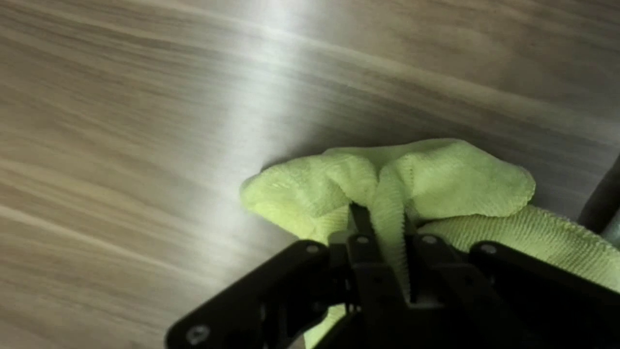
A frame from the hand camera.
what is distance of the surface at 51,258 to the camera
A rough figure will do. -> ~28 cm
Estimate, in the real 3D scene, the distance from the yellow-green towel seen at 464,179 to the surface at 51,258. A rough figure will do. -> ~30 cm
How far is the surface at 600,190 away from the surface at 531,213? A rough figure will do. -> ~8 cm
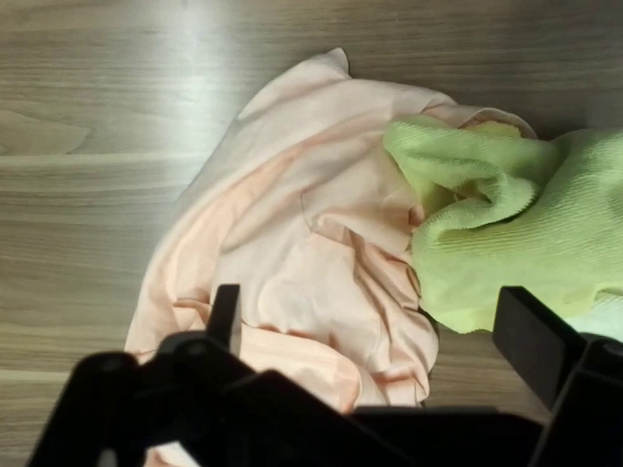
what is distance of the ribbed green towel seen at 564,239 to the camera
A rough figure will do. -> ~24 cm
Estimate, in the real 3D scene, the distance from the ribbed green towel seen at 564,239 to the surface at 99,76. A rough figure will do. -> ~29 cm
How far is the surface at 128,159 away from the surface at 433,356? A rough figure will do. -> ~25 cm
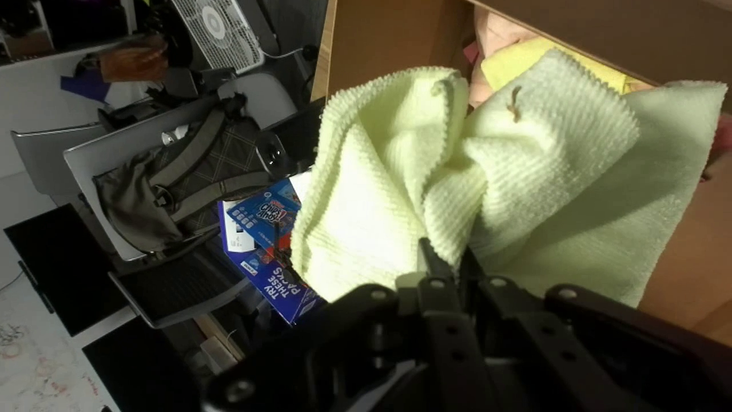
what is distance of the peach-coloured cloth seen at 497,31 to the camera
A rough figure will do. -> ~51 cm
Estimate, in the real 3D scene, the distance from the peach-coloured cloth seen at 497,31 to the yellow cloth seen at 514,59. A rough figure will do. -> ~6 cm
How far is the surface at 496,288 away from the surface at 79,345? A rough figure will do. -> ~280 cm
